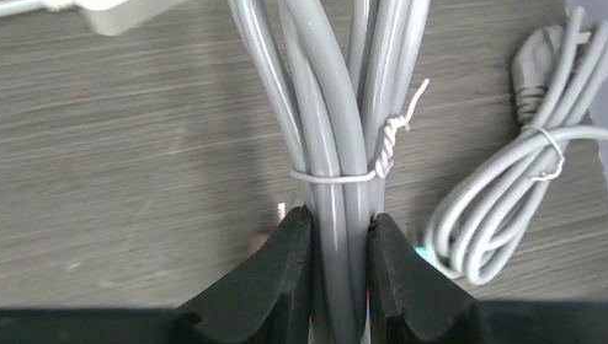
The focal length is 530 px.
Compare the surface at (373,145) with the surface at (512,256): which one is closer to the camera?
surface at (373,145)
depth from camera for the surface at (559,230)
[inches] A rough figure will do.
12
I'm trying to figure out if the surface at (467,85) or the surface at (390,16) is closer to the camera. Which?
surface at (390,16)
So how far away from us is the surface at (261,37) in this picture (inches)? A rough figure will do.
5
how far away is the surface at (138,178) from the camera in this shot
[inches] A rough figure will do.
10
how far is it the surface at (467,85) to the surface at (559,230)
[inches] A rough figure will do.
4
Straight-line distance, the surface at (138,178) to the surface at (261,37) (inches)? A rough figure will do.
6
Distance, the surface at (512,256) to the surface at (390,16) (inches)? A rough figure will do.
8
